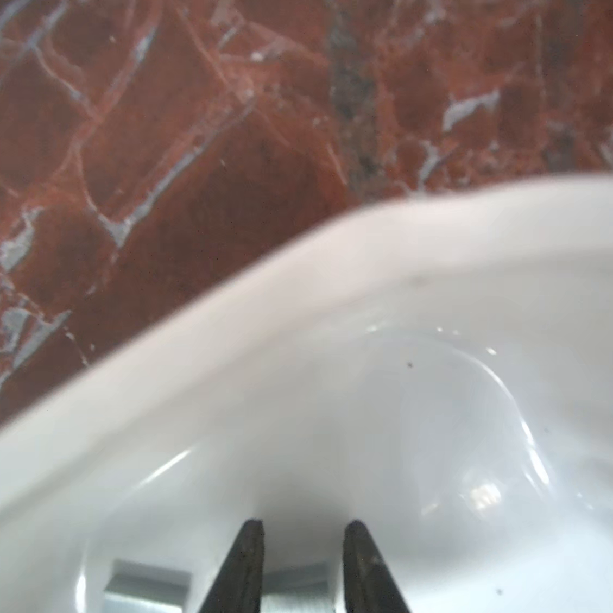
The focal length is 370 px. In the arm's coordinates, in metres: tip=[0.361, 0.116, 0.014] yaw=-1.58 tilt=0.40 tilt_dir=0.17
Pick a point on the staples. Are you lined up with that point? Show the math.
Staples: at (297, 606)
Going straight down, the gripper lands at: (296, 531)
Offset right in the image ≈ 0.000 m
Offset up in the image ≈ -0.018 m
Image right, in the arm's axes = (cos(yaw), sin(yaw)) = (cos(-1.58), sin(-1.58)) = (-0.009, -1.000)
Image up, in the arm's axes = (-sin(yaw), cos(yaw)) = (1.000, -0.009)
Move = offset right × image right + offset up × image up = 0.000 × (-0.009, -1.000) + (-0.018) × (1.000, -0.009) = (-0.018, 0.000) m
New position = tip + move = (0.361, 0.116) + (-0.018, 0.000) = (0.343, 0.116) m
Distance to move = √((-0.018)² + 0.000²) = 0.018 m
Lined up (within 0.02 m)? 0.018 < 0.02, so yes
